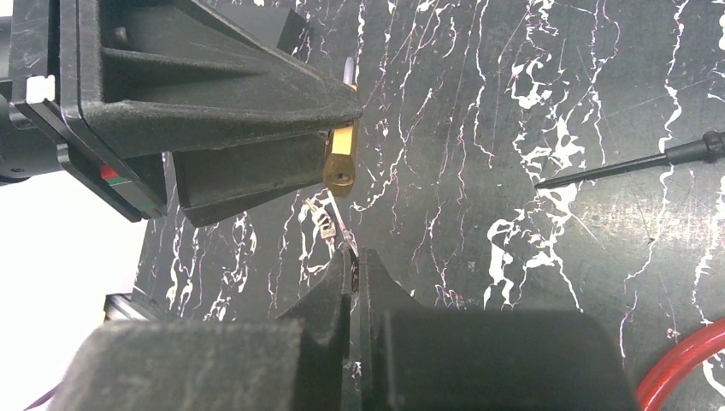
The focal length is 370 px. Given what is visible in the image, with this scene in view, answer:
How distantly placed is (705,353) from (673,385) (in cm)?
2.6

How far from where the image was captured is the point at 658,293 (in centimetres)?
23.6

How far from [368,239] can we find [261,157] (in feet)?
0.71

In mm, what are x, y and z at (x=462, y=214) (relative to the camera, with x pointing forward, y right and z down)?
(316, 85, 4)

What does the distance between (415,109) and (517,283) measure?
0.601 feet

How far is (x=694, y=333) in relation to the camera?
22.4 centimetres

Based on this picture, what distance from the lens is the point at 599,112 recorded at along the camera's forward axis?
269mm

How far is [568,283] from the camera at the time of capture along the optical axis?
0.27 m

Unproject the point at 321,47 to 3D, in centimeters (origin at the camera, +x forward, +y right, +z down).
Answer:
(44.2, -4.9, -19.3)

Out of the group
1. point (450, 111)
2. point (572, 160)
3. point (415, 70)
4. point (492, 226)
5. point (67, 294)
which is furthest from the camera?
point (67, 294)

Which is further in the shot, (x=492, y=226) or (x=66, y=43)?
(x=492, y=226)

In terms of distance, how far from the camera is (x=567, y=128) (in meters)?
0.28

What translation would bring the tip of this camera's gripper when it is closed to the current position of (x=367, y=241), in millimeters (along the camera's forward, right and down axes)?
(218, 12, 14)

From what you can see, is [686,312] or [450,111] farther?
[450,111]

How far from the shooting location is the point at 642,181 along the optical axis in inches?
9.80

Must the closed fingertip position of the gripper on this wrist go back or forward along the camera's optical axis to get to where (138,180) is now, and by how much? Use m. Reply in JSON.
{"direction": "back", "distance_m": 0.023}

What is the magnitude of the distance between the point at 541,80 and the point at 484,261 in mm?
153

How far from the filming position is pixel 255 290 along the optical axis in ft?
1.47

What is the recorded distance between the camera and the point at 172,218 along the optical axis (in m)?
0.58

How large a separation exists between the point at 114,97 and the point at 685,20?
13.23 inches

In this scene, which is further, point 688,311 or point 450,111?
point 450,111

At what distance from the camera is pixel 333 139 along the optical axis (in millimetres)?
132

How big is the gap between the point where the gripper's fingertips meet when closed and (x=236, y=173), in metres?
0.06

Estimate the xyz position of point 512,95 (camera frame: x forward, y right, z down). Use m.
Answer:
(0.307, 0.124, -0.095)

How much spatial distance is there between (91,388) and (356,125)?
0.12m

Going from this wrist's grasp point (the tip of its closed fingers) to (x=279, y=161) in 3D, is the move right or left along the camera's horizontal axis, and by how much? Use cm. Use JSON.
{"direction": "left", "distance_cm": 2.9}

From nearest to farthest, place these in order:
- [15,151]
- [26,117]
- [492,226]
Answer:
[26,117] < [15,151] < [492,226]
